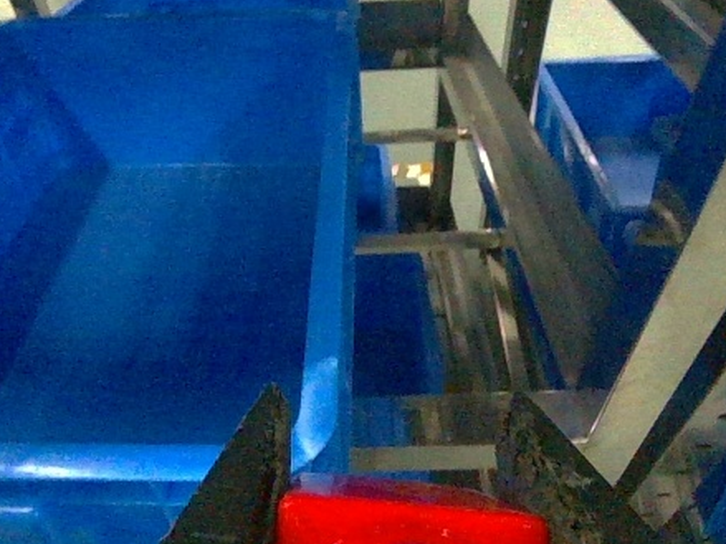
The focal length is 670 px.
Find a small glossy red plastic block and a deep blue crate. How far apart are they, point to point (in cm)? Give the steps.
Small glossy red plastic block: pixel (348, 531), depth ~ 7.3 cm
Deep blue crate: pixel (58, 272), depth ~ 56.4 cm
Offset in the image plane ~ 23.8 cm
Depth offset = 56.4 - 7.3 = 49.1 cm
Straight-line distance = sqrt(offset in the image plane**2 + depth offset**2) = sqrt(23.8**2 + 49.1**2) = 54.6 cm
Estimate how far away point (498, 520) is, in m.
0.077
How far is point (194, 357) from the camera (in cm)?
49.0
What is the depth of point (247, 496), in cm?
7.2
